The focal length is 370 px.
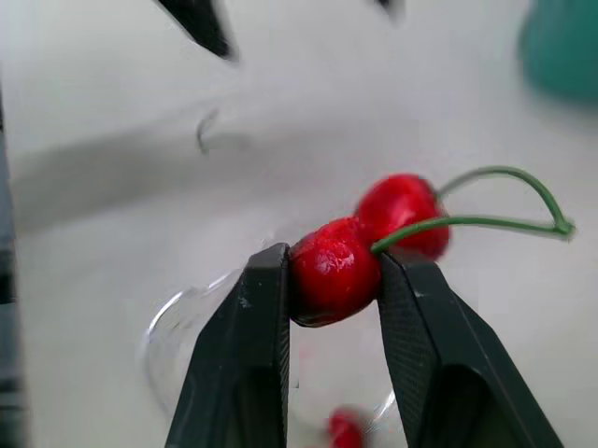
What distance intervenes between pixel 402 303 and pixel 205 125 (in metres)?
0.336

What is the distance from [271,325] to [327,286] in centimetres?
2.2

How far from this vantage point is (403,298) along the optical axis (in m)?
0.072

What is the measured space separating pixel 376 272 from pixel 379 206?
0.019 m

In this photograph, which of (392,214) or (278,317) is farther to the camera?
(392,214)

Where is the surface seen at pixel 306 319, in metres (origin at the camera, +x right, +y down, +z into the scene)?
(0.002, 0.023, 0.090)

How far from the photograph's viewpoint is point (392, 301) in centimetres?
8.0

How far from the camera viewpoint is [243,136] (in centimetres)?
36.3

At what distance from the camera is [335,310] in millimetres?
84

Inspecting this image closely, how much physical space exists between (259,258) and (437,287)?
0.132ft

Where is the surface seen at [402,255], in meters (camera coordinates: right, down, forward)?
(0.023, 0.007, 0.082)

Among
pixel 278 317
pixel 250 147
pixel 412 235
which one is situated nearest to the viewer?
pixel 278 317

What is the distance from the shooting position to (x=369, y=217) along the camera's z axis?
97 mm

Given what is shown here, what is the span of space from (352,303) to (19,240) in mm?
329

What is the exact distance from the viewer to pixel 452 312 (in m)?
0.064

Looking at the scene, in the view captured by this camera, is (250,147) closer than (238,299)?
No

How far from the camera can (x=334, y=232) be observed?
0.088 m

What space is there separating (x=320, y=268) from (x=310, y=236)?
11mm

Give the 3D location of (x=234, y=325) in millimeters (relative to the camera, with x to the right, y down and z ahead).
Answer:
(-11, 18, 65)

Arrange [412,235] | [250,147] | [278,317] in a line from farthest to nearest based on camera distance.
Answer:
[250,147] → [412,235] → [278,317]

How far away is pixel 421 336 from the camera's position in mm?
62

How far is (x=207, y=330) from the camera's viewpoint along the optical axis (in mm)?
67
